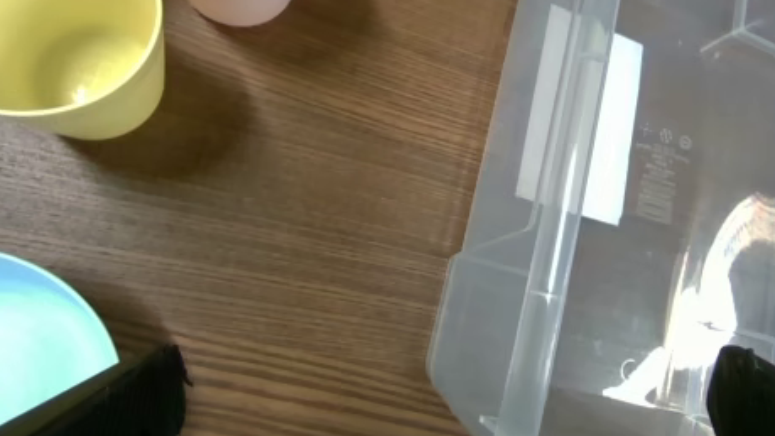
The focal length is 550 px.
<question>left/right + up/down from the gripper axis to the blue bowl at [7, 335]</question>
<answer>left by 0.184 metres, down by 0.086 metres</answer>
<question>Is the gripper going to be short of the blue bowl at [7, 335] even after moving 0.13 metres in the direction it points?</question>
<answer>no</answer>
